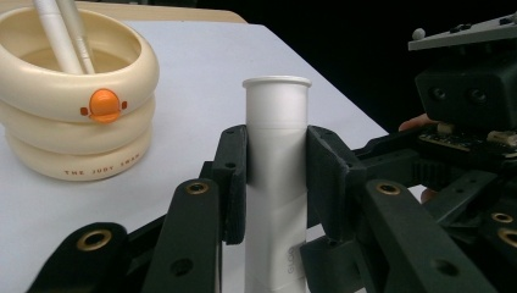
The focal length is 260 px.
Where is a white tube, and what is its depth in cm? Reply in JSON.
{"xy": [274, 93], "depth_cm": 9.5}
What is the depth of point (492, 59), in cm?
12.3
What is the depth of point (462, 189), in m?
0.109
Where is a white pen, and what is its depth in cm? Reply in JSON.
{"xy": [53, 22], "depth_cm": 17.3}
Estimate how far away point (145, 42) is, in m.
0.193
